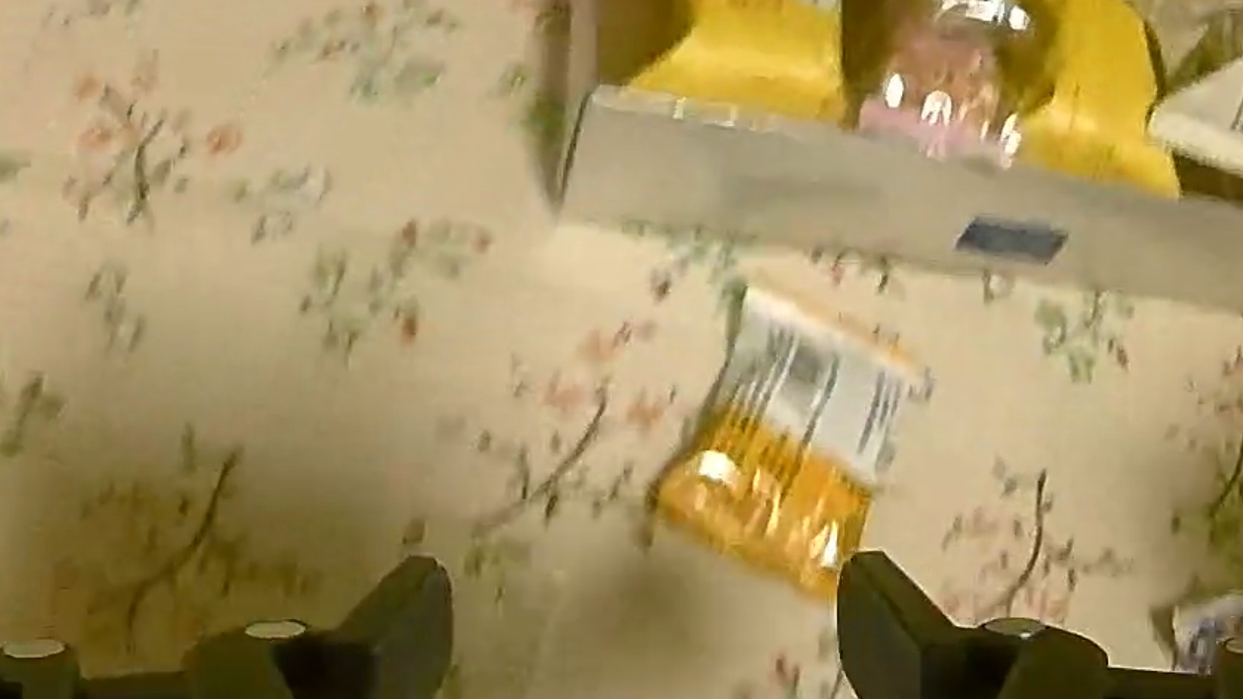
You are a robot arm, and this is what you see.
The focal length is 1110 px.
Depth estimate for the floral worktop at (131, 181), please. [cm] 25.9 cm.
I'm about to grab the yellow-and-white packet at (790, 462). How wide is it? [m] 0.045 m.
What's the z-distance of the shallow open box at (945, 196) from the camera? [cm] 28.1 cm.
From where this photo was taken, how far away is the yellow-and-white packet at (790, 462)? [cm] 25.2 cm.
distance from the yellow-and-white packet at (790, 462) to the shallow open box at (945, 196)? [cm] 8.4 cm.
